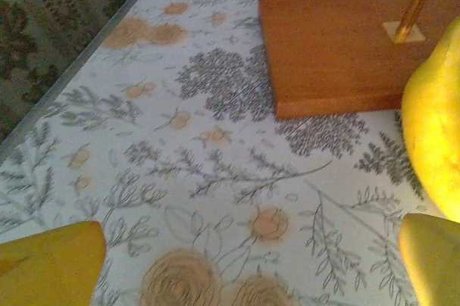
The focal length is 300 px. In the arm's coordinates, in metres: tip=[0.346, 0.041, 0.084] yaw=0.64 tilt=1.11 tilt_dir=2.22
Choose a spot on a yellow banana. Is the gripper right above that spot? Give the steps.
Yellow banana: at (447, 132)
Going straight down, the gripper lands at: (255, 276)
Gap right in the image ≈ 0.103 m
Gap up in the image ≈ 0.059 m
Image right, in the arm's axes = (cos(yaw), sin(yaw)) = (cos(0.64), sin(0.64)) = (0.802, 0.597)
Image up, in the arm's axes = (-sin(yaw), cos(yaw)) = (-0.597, 0.802)
Move = gap right × image right + gap up × image up = 0.103 × (0.802, 0.597) + 0.059 × (-0.597, 0.802) = (0.047, 0.109) m
Goal = tip + move = (0.346, 0.041) + (0.047, 0.109) = (0.393, 0.150) m
Distance to move = √(0.047² + 0.109²) = 0.119 m
Lined up (within 0.02 m)? 0.119 ≥ 0.02, so no
